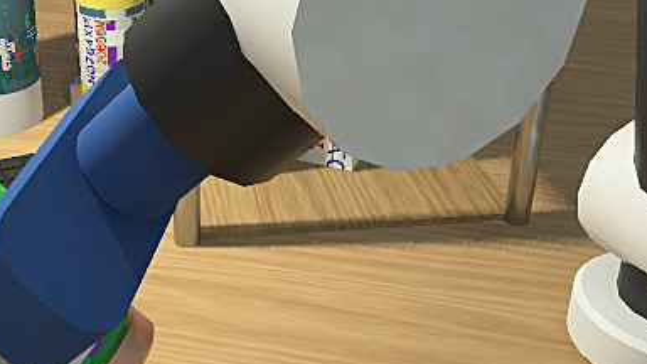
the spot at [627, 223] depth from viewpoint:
555mm
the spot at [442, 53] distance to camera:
248mm
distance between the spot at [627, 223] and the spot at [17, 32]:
518mm
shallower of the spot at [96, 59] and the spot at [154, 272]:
the spot at [154, 272]
